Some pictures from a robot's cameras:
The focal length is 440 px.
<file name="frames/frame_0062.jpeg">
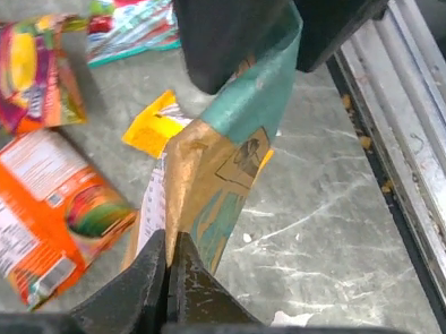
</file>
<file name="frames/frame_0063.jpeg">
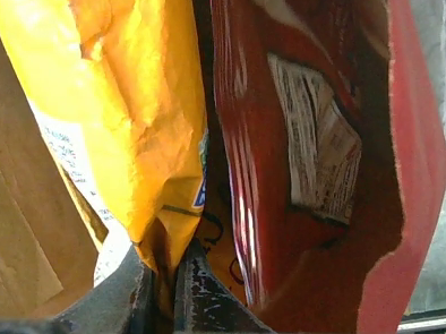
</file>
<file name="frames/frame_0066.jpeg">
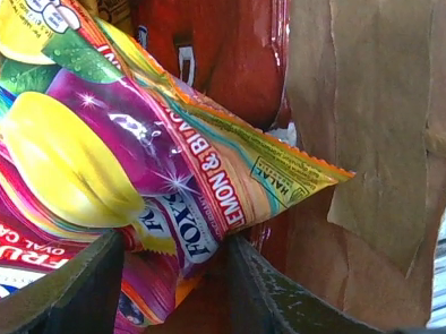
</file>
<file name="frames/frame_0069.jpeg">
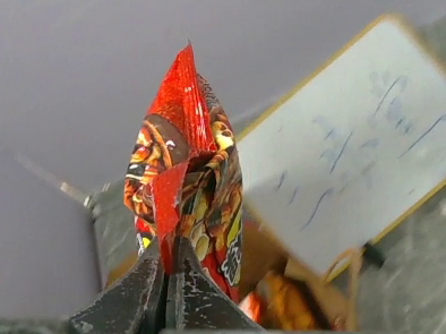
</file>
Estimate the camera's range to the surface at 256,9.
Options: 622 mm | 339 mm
622 mm
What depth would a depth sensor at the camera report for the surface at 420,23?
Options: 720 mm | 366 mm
720 mm
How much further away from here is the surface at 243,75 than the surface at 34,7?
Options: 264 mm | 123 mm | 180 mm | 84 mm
180 mm
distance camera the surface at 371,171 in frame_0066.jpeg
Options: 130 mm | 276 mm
130 mm
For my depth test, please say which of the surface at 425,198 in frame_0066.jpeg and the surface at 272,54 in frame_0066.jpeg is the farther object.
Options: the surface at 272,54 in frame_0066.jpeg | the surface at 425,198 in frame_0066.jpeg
the surface at 272,54 in frame_0066.jpeg
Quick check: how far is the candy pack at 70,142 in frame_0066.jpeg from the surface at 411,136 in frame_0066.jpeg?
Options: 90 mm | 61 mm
90 mm
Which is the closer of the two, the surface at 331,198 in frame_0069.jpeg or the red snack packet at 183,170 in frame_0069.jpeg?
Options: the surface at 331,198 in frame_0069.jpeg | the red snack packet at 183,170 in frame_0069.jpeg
the red snack packet at 183,170 in frame_0069.jpeg
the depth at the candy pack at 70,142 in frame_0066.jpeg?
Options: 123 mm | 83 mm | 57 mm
123 mm
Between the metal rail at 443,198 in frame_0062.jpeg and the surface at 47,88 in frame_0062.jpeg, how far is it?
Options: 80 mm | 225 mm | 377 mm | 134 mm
377 mm
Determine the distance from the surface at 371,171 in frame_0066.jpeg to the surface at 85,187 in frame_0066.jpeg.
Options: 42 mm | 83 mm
83 mm
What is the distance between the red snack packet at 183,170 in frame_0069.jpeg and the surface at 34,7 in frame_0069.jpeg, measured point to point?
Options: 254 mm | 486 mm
486 mm
